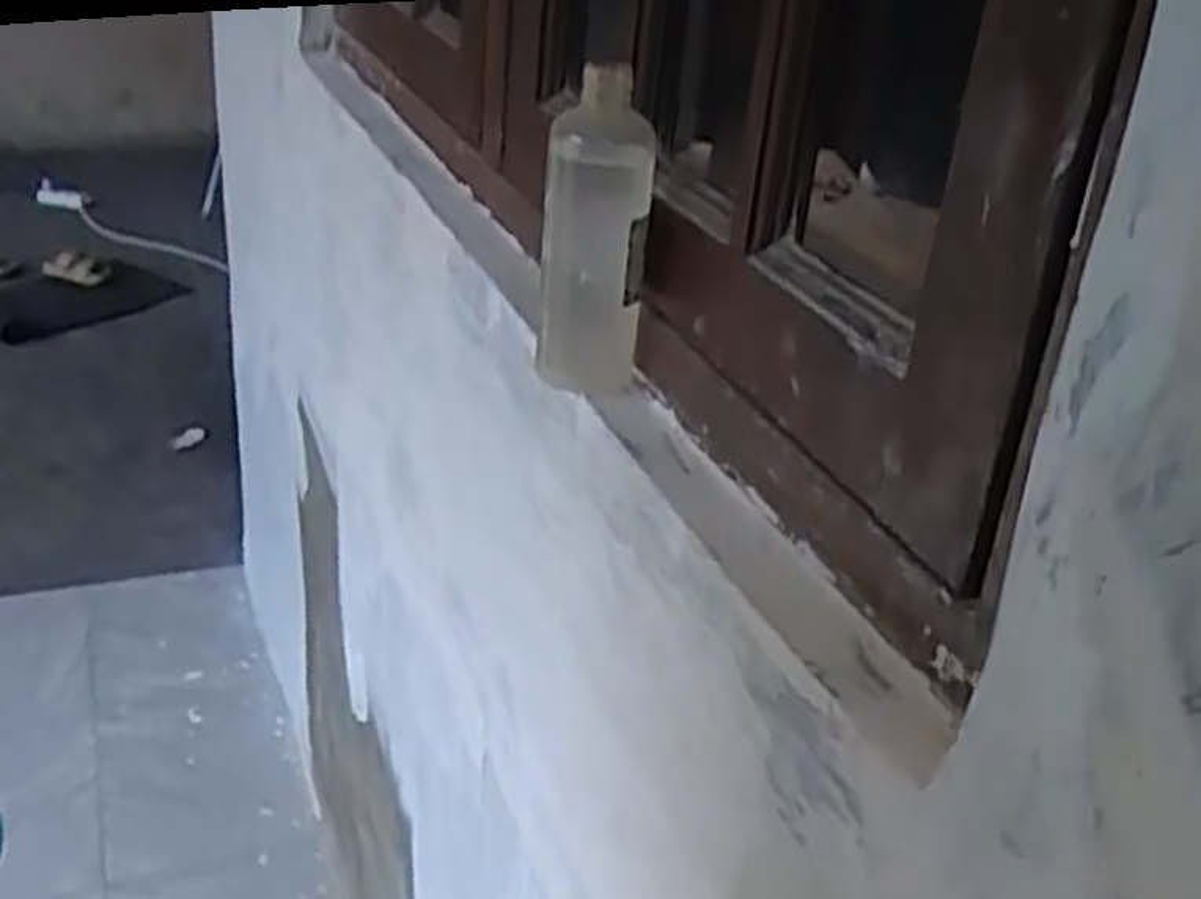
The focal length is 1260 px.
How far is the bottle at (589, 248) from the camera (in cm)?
59.6
